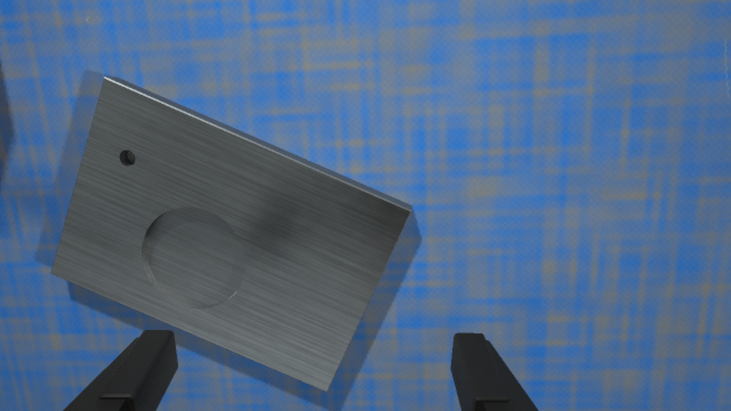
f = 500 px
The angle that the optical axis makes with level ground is 76°.
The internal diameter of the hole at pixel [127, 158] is 6 millimeters.
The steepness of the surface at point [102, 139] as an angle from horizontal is 0°.
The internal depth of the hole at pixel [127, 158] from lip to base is 5 millimeters.
